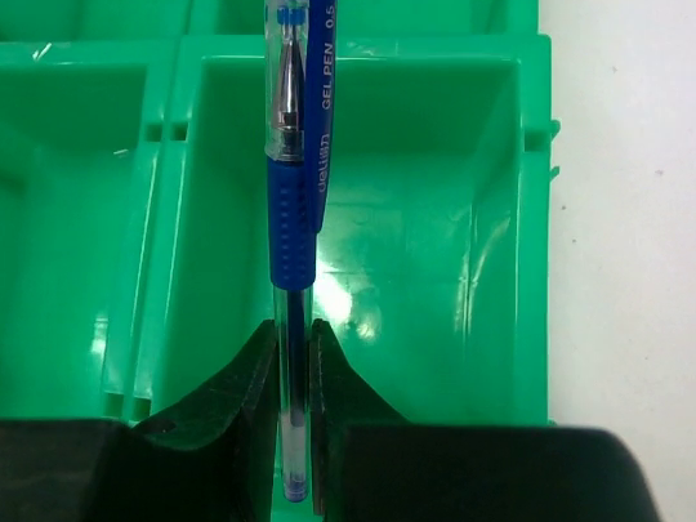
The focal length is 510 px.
Relative to the jaws, the side-to-side position of the blue pen at [299, 8] is 0.3 cm right.
The image puts the blue pen at [299, 8] at a depth of 8.0 cm.
